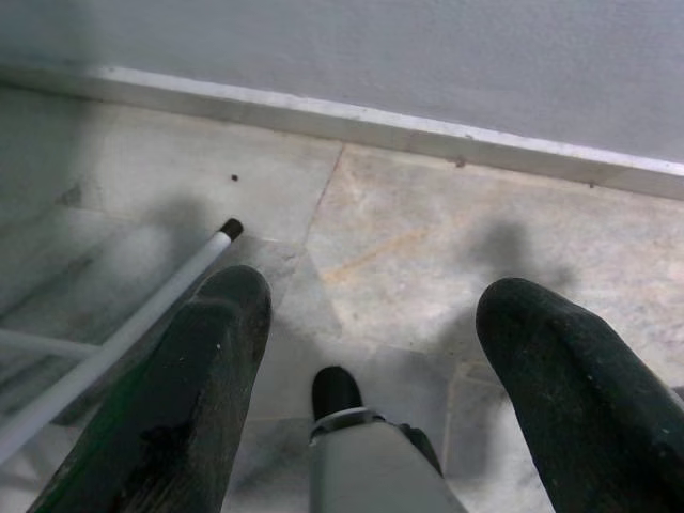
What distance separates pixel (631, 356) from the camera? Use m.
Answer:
around 0.065 metres
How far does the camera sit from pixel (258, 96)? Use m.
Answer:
around 0.581 metres
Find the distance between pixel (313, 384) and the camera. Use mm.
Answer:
around 623 millimetres
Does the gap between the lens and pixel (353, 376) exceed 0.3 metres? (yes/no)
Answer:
yes
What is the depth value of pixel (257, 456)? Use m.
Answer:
around 0.613 metres
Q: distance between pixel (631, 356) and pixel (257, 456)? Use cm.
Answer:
around 63.6 centimetres
